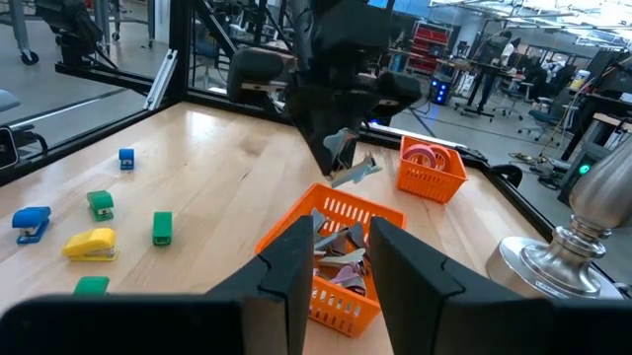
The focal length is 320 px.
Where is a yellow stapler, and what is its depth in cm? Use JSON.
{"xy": [89, 247], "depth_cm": 27.0}
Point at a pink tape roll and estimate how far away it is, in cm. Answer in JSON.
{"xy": [418, 154], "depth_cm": 58.5}
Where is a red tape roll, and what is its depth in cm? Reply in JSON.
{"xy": [441, 154], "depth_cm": 60.4}
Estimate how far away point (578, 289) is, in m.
0.331
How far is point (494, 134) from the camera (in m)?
3.724
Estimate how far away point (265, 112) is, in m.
0.734
